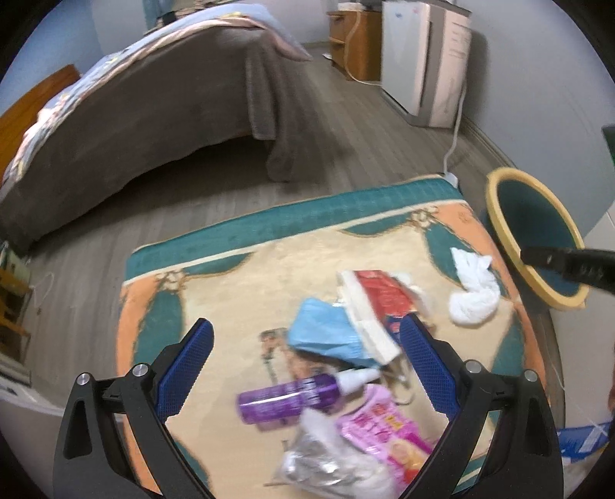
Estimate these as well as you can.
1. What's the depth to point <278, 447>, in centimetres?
about 16.6 cm
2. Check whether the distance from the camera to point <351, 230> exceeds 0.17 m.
yes
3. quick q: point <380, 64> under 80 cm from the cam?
no
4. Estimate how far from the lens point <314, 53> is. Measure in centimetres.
about 180.8 cm
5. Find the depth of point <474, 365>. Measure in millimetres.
about 62 mm
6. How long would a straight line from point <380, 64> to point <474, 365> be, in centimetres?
about 164.3 cm
